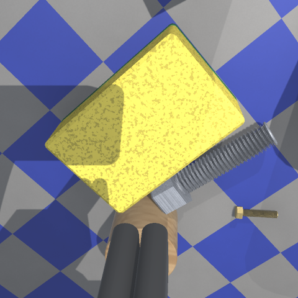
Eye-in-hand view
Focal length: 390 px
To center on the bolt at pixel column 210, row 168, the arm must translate right.
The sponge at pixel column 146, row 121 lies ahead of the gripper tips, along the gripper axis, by 10.2 cm.
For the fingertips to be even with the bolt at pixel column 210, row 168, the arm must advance 12.0 cm.
